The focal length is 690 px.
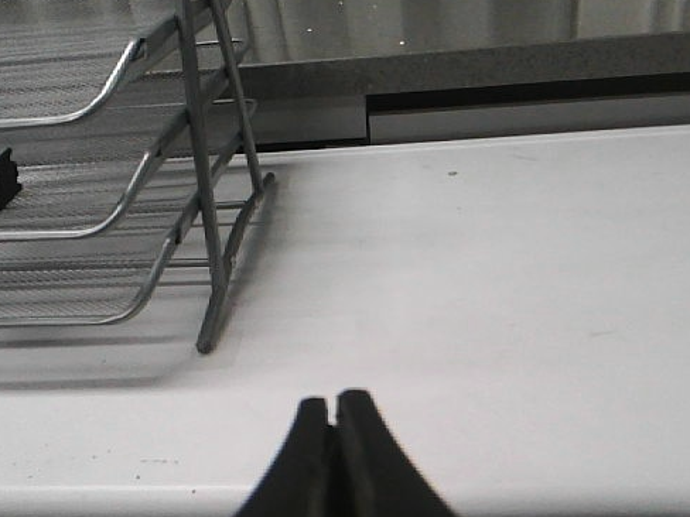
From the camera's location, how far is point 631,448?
0.34 metres

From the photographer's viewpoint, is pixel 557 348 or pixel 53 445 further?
pixel 557 348

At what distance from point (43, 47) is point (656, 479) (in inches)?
20.78

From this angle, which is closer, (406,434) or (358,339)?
(406,434)

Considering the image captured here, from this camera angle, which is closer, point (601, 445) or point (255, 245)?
point (601, 445)

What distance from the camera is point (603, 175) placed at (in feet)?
2.03

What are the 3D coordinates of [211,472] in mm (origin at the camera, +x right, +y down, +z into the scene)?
(-67, 108, 350)

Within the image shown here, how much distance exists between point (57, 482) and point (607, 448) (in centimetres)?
27.4

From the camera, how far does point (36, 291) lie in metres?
0.52

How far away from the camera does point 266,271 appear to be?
52.1 centimetres

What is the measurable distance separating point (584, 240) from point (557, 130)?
0.737 feet

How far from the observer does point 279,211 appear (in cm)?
61.0

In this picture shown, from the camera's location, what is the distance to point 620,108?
0.70 meters

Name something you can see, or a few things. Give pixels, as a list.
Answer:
- rack (92, 91)

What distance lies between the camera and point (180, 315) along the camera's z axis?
0.48m

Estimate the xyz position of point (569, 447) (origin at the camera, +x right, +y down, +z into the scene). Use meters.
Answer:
(0.110, 0.093, 0.348)

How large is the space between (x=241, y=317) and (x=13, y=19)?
0.41 meters

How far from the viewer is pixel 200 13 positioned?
482 mm
